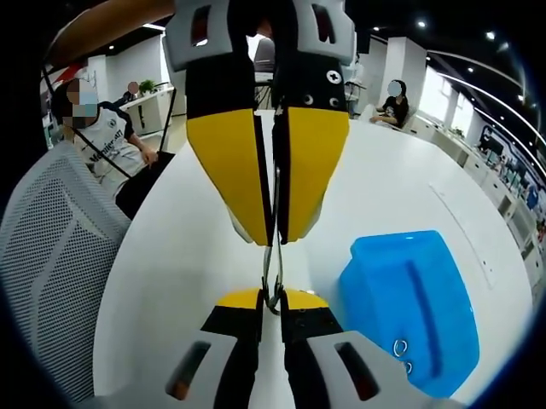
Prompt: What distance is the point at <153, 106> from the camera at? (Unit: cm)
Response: about 226.1 cm

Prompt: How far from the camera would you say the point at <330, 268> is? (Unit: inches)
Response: about 6.5 in

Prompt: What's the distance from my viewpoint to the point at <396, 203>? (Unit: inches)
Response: about 9.7 in

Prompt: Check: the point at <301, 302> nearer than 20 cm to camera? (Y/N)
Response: Y

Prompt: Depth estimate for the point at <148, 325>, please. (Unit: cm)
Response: about 10.4 cm

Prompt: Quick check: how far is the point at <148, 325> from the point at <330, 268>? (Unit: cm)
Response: about 18.3 cm

